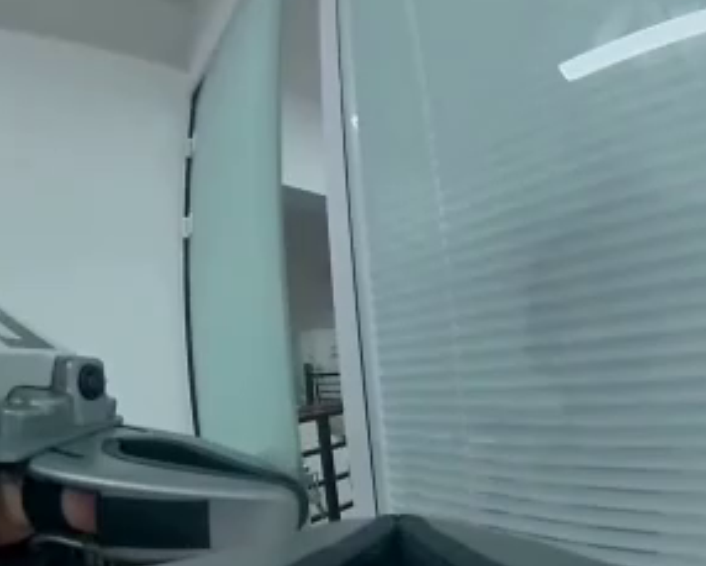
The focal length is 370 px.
Q1. How much distance separates the camera from the surface at (265, 401)? Round it.
A1. 0.65 meters

Q2. What depth does the camera see the surface at (248, 270) at? Round it.
A2. 0.74 meters

Q3. What's the camera depth reading for the surface at (457, 374)? Round it.
A3. 0.46 meters

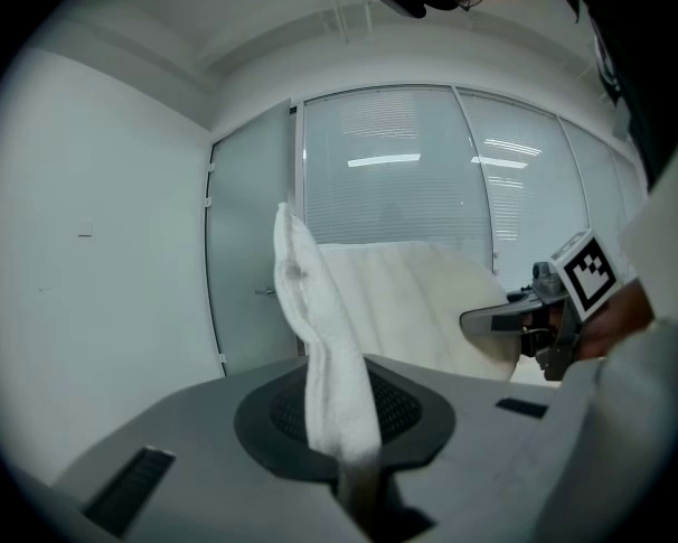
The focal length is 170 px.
Q4. How much distance separates the camera from the surface at (433, 148)? Round it.
A4. 0.77 meters

Q5. What depth does the camera see the surface at (235, 364) at? Round it.
A5. 1.25 meters

Q6. What's the camera depth reading for the surface at (239, 164)? Round it.
A6. 1.03 meters

